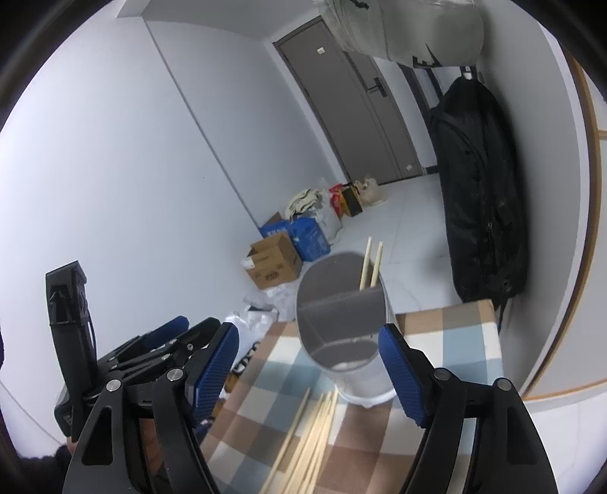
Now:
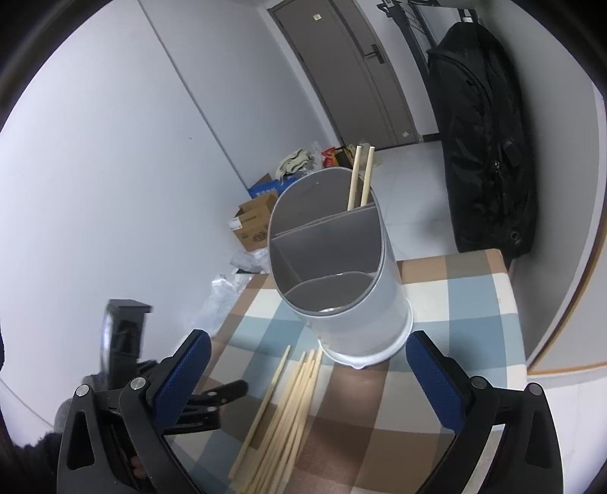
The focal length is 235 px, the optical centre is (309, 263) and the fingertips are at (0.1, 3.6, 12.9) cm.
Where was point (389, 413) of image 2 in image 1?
[392, 440]
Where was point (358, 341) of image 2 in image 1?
[367, 387]
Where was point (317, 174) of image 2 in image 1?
[336, 256]
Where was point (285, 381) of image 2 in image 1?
[307, 417]
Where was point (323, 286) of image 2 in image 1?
[341, 349]
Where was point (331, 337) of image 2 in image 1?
[345, 383]
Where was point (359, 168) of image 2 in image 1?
[370, 255]
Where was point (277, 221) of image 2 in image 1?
[303, 293]
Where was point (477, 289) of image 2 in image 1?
[468, 338]
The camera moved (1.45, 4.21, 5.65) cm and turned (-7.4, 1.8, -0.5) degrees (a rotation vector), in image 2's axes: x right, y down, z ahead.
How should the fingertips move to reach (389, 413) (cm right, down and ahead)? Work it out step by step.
Match in image 1: (392, 440)
Lens distortion: too large to triangulate
Depth: about 17.8 cm
Right of the camera: about 7.5 cm
Down from the camera: about 14.0 cm
Offset = (right, down, depth) - fingertips = (7.5, 14.0, 17.8) - (0.1, 3.6, 12.9) = (7.4, 10.4, 4.9) cm
Between the fingers? no
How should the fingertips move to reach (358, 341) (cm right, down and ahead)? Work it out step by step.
Match in image 1: (367, 387)
Lens distortion: too large to triangulate
Depth: about 20.1 cm
Right of the camera: about 4.4 cm
Down from the camera: about 7.0 cm
Offset = (right, down, depth) - fingertips = (4.4, 7.0, 20.1) - (0.1, 3.6, 12.9) = (4.3, 3.4, 7.2) cm
Between the fingers? no
